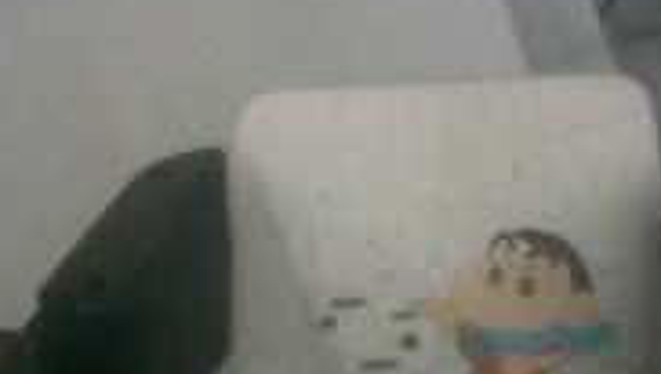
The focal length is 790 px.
Comparing pixel column 415, row 372 and pixel column 572, row 49, the smaller distance from the camera belongs to pixel column 415, row 372.
Comparing pixel column 499, row 99 and pixel column 70, row 314, the smaller distance from the camera belongs to pixel column 70, row 314.
Comparing pixel column 604, row 118 and pixel column 582, row 34, the smaller distance from the camera belongs to pixel column 604, row 118.
A string stretched from pixel column 415, row 372 to pixel column 582, row 34 would measure 115 millimeters.
The range from the camera to pixel column 608, row 88 is 91 millimeters.
